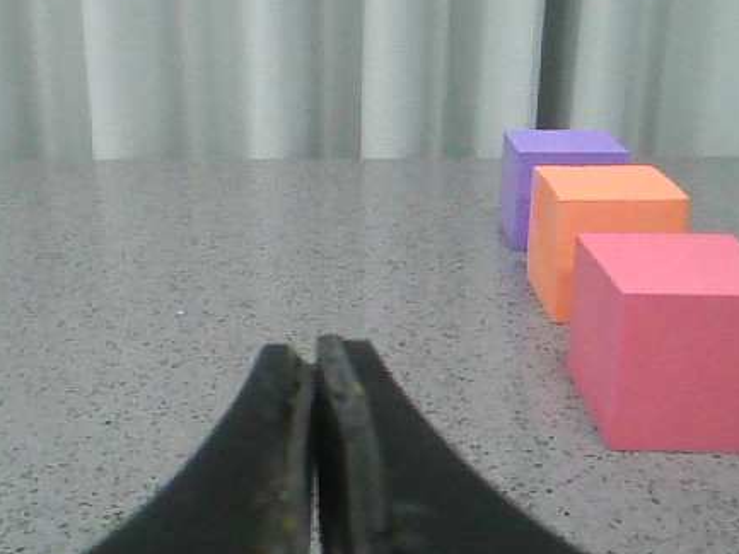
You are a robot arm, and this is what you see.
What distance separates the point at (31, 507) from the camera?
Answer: 10.6 inches
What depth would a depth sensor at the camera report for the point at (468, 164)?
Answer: 26.8 inches
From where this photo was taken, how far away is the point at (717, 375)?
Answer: 11.7 inches
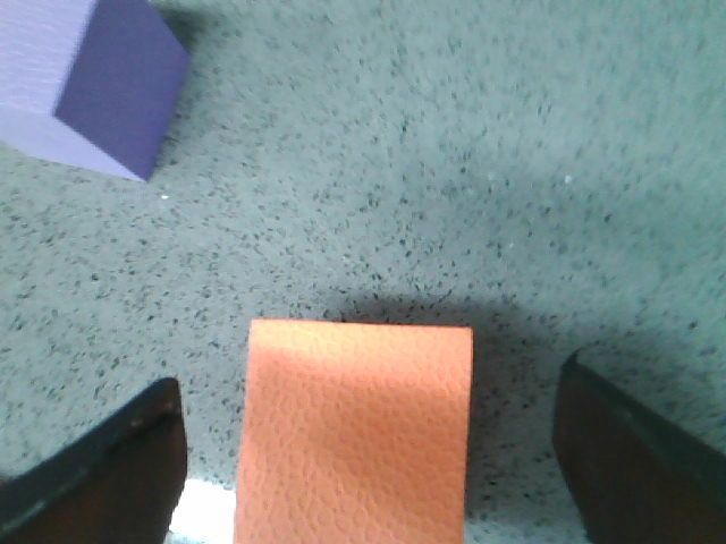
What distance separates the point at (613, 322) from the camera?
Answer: 7.7 inches
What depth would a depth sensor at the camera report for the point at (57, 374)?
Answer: 8.7 inches
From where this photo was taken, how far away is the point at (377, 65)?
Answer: 9.1 inches
